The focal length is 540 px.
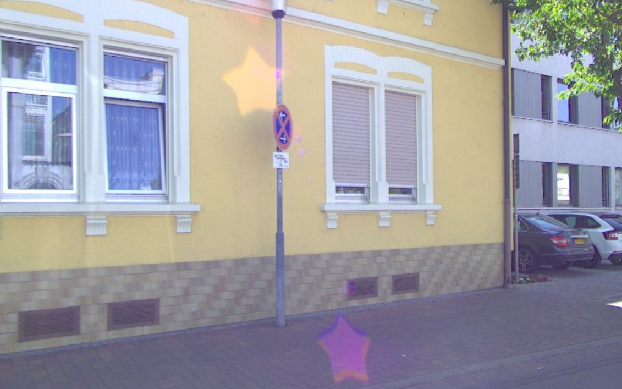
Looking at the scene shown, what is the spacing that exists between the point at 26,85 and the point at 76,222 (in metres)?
1.72

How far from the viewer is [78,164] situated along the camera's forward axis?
21.0ft

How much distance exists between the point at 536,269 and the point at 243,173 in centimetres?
752

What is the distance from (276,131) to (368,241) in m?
2.57

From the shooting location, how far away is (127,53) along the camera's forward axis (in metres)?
7.18

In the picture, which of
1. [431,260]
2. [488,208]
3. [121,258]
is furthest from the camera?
[488,208]

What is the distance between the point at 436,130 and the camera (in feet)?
31.4

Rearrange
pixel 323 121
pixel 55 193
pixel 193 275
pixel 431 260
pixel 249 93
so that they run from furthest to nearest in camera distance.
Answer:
1. pixel 431 260
2. pixel 323 121
3. pixel 249 93
4. pixel 193 275
5. pixel 55 193

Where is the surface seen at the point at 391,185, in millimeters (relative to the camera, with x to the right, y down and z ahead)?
(1414, -157, 9457)

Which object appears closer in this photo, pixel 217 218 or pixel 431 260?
pixel 217 218

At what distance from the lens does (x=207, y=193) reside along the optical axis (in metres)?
7.10

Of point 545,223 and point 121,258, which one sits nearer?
point 121,258

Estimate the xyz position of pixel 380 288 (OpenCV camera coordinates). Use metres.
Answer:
(1.14, 1.46, 8.74)

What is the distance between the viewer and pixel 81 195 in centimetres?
614

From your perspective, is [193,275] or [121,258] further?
[193,275]

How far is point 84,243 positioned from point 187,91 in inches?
86.8

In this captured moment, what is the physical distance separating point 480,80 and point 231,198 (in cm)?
569

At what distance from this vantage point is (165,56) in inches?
278

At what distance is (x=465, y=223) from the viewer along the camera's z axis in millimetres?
9963

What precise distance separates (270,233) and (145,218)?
176 cm

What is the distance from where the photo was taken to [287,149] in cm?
781

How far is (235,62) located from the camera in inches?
291

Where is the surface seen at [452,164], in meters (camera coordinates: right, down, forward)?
(2.57, -0.53, 9.79)
